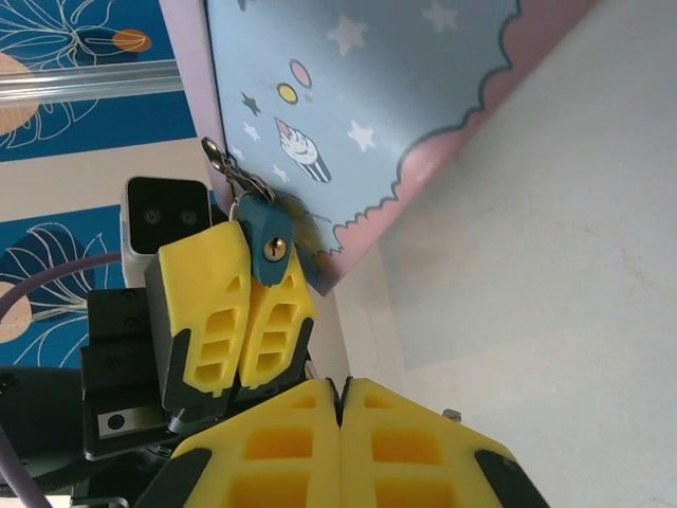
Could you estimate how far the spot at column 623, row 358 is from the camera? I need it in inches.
6.4 in
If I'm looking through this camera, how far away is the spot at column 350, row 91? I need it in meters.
0.077 m
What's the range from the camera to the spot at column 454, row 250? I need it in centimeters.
28.0 cm
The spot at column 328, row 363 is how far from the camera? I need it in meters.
0.778 m
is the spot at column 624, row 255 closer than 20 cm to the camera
Yes
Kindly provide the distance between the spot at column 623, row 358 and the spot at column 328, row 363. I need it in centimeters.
65.0 cm
